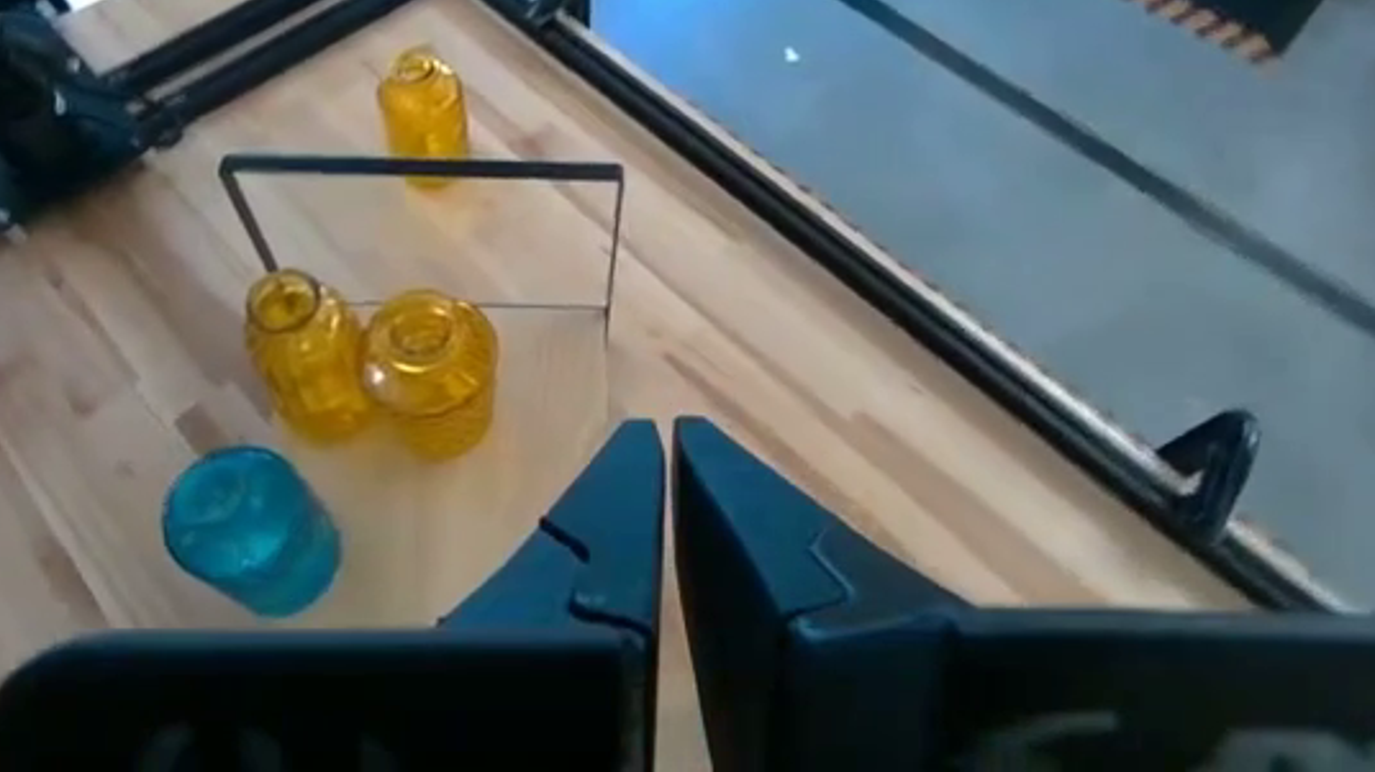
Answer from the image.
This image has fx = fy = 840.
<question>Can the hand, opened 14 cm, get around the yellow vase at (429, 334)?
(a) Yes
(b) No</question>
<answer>a</answer>
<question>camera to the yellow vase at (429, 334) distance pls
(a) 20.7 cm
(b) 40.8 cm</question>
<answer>b</answer>
